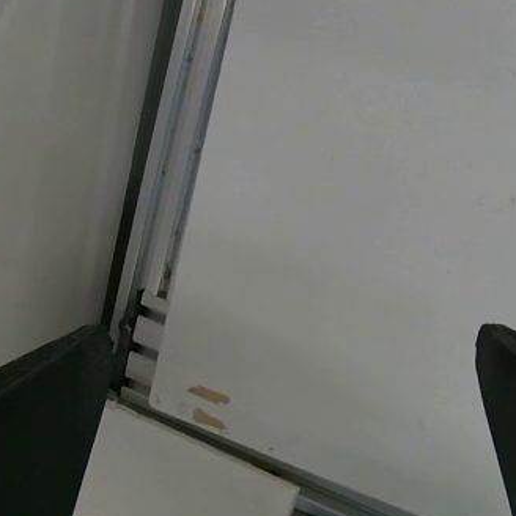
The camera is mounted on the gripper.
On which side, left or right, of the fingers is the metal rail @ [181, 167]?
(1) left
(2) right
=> 1
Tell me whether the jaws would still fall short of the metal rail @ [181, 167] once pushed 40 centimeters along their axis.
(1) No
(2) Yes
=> 1
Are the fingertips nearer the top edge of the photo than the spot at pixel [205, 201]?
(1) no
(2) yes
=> 1
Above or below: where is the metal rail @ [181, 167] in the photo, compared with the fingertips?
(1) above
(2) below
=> 1
